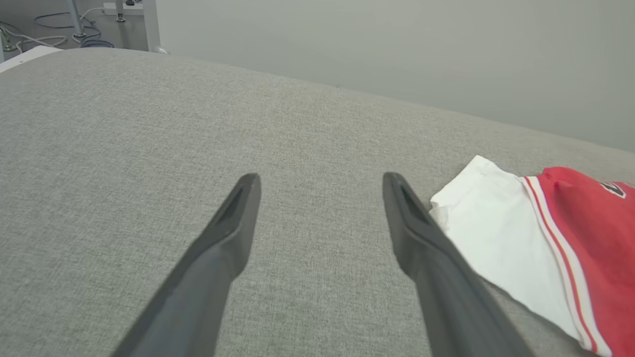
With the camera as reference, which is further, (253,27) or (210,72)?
(253,27)

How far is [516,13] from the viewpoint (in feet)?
1.708

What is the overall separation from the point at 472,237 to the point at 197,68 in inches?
13.88

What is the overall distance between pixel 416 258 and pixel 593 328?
20.3 centimetres

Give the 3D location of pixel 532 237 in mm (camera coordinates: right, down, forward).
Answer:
(168, 46, 246)

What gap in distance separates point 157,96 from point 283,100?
5.07 inches

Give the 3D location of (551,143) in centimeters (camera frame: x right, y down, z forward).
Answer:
(31.0, -4.7, 41.1)

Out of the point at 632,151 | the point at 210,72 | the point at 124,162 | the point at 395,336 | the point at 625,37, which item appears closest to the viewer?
the point at 395,336

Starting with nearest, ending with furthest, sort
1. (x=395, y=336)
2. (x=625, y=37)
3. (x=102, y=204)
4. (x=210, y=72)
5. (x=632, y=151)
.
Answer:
(x=395, y=336), (x=102, y=204), (x=210, y=72), (x=625, y=37), (x=632, y=151)

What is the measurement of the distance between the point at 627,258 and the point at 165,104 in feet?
1.306

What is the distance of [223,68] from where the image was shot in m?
0.391

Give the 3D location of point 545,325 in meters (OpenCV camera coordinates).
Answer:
(0.143, 0.093, 0.198)

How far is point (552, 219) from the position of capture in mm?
262

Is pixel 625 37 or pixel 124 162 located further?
pixel 625 37

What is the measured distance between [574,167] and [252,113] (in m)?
0.373

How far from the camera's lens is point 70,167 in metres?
0.215

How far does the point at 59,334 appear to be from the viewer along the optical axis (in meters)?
0.145

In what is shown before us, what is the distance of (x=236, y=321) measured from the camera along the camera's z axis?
0.166 metres

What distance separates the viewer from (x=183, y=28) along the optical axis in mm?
610

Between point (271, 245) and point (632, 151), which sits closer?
point (271, 245)

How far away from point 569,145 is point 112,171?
533 mm

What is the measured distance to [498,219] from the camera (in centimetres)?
25.4

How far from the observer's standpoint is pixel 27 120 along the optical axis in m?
0.246
